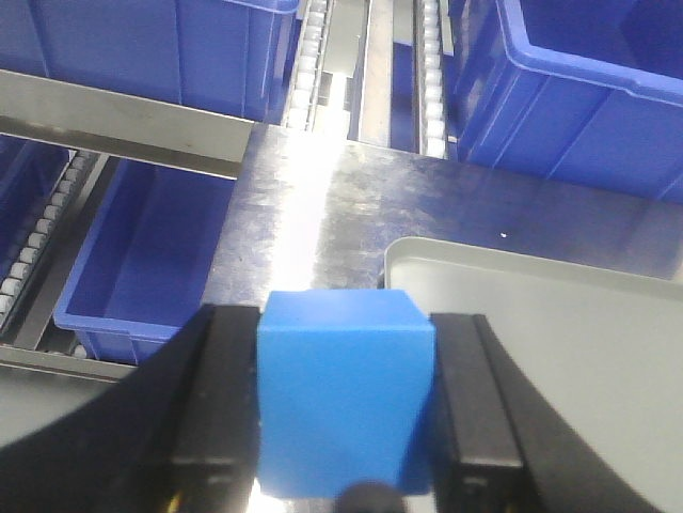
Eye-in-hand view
Operator: 7.5 centimeters: is the blue block at (345, 374) farther than that from the camera? Write 1 for yes and 0 for no.
Robot: 1
Operator: What distance is the spot at (181, 48) from the camera at? Tell me briefly.
Robot: It's 50.7 centimeters away.
Operator: Tell me how far into the scene the spot at (269, 91) sits, measured from the camera. Tell me briefly.
Robot: About 55.0 centimeters.
